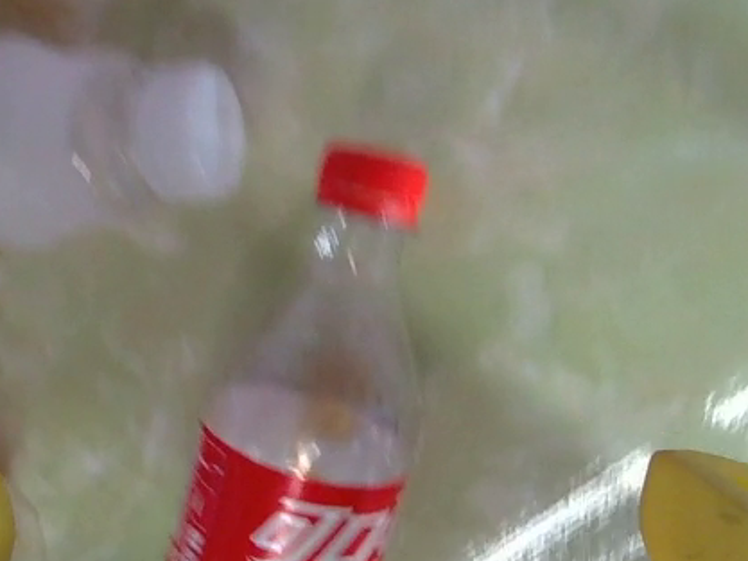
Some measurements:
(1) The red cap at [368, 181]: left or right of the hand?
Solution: right
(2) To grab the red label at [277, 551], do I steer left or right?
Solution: Left, as far as I can tell.
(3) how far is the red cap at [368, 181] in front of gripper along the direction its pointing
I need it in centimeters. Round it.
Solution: Something like 11 centimeters.
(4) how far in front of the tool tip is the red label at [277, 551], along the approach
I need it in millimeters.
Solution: 55 millimeters forward.
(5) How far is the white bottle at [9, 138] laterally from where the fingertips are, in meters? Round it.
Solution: I'd say 0.09 meters left.
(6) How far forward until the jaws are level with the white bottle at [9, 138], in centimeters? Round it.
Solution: Roughly 12 centimeters ahead of the tips.
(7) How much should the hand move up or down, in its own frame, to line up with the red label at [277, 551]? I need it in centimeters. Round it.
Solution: It's 8 centimeters down.
